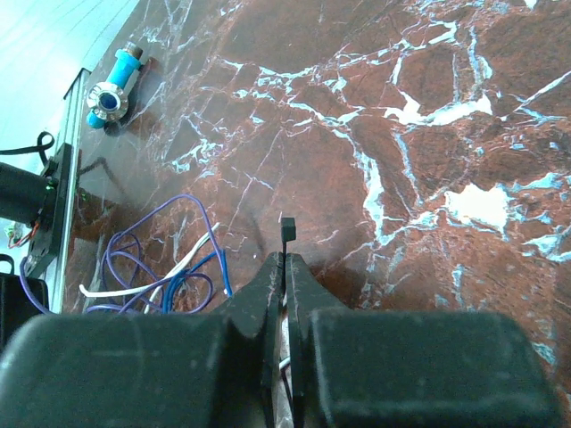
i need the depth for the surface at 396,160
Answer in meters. That's 0.14 m.
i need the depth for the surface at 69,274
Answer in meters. That's 0.34 m.
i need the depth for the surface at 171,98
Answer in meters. That's 0.31 m.
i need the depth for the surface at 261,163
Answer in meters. That's 0.20 m.
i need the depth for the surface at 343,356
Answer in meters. That's 0.03 m.
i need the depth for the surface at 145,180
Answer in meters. That's 0.29 m.
